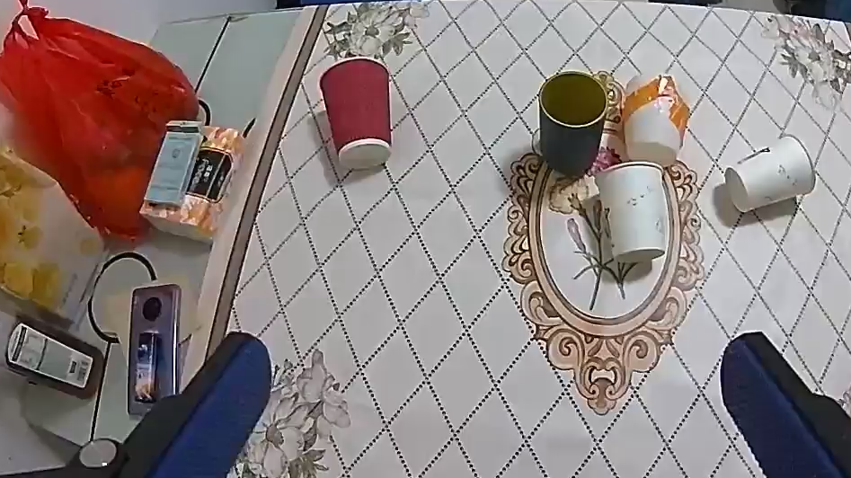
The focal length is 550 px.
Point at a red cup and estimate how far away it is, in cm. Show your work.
Pixel: (356, 85)
Edges: (353, 58), (357, 169)
Size in pixels = sqrt((357 - 353)^2 + (169 - 58)^2) = 111 px
Actual size: about 13.3 cm
Depth = focal length * actual size / size in pixels = 550 * 13.3 / 111 = 65.9 cm
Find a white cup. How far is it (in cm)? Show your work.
Pixel: (631, 190)
Edges: (626, 162), (646, 260)
Size in pixels = sqrt((646 - 626)^2 + (260 - 162)^2) = 100 px
Actual size: about 10.2 cm
Depth = focal length * actual size / size in pixels = 550 * 10.2 / 100 = 56.1 cm
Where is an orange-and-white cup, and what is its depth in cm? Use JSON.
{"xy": [656, 113], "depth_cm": 59.3}
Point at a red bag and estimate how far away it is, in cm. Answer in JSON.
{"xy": [92, 101], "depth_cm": 54.8}
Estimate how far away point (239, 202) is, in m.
0.645
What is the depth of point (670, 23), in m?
0.756
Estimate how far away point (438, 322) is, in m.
0.559
